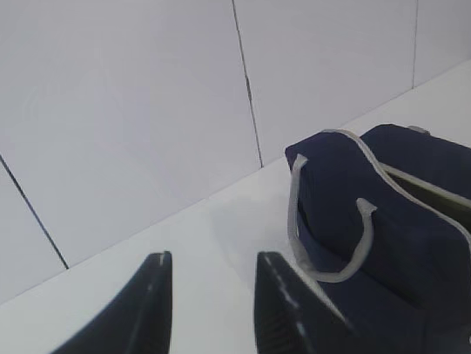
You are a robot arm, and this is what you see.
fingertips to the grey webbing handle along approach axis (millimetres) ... 257
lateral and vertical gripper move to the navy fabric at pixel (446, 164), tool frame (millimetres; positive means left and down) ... (-231, 74)
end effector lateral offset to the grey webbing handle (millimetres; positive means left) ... -143
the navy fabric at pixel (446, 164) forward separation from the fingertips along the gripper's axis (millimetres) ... 297
